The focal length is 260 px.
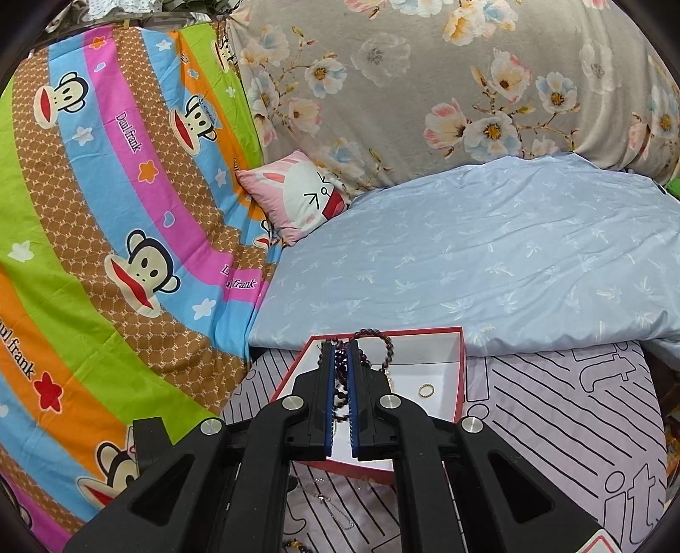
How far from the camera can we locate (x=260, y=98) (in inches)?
33.93

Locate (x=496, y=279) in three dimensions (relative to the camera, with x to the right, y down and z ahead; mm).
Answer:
(249, -10, 371)

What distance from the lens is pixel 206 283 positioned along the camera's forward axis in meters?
0.619

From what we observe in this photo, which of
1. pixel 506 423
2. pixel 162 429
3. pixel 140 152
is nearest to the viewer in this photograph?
pixel 162 429

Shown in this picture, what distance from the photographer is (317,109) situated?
2.870 ft

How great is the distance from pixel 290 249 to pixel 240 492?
87.2cm

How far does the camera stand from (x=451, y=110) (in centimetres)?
71.7

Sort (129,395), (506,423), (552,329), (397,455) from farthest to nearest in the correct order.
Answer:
(129,395) > (552,329) > (506,423) > (397,455)

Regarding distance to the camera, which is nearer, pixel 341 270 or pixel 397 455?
pixel 397 455

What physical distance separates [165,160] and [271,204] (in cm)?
42.5

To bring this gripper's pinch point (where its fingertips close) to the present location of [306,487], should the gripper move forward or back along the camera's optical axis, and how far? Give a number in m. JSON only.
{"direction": "forward", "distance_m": 0.117}

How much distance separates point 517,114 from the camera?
0.613 m

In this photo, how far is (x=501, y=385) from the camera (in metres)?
0.260

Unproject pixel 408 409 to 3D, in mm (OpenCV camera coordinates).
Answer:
(20, 37, 71)

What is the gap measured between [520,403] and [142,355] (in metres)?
0.621

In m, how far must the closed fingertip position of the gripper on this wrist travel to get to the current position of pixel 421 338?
0.222

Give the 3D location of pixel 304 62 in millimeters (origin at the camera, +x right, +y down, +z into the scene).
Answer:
(-142, -851, 726)

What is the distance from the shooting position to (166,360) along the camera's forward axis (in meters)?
0.441

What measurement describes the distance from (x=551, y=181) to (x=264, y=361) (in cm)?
91.6

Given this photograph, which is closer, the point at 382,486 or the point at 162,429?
the point at 162,429

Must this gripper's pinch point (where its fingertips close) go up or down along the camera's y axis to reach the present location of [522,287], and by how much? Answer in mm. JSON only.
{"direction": "up", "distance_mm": 35}

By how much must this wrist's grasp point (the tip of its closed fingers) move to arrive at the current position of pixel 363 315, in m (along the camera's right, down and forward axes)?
(0.035, 0.013, 0.313)

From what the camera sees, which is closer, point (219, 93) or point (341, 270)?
point (341, 270)

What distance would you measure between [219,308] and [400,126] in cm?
86.2

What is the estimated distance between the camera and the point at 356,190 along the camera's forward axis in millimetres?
1106

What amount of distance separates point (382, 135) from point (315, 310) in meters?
0.754

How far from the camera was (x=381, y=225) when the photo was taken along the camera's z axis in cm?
76.0
